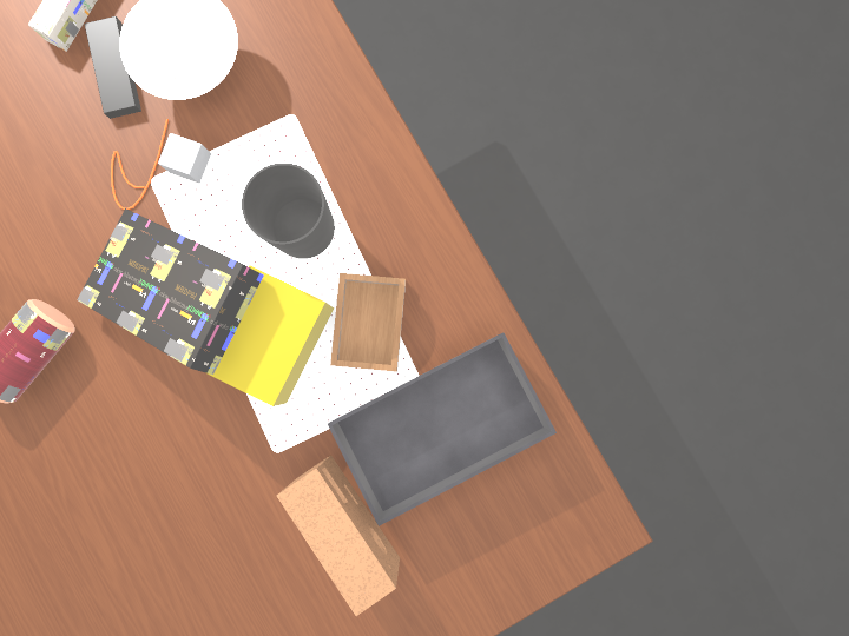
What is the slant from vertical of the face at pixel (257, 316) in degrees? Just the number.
90
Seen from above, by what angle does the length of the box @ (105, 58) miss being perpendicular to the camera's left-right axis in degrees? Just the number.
15
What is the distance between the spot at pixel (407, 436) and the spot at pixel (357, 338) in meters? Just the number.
0.142
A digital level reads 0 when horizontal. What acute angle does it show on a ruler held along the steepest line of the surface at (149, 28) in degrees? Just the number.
62
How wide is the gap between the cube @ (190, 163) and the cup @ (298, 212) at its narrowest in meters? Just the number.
0.108
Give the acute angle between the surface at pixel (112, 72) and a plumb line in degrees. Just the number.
90
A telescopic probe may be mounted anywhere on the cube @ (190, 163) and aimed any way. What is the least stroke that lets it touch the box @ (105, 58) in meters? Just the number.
0.070
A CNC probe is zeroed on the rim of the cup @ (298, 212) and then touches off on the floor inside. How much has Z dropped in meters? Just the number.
0.137
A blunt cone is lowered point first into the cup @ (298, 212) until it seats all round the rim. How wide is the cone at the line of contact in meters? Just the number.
0.088
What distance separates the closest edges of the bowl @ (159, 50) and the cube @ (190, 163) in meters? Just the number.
0.043
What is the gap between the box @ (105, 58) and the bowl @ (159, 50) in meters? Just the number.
0.037
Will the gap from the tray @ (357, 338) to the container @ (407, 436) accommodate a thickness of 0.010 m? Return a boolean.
True
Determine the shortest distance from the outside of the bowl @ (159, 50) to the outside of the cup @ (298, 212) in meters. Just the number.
0.145
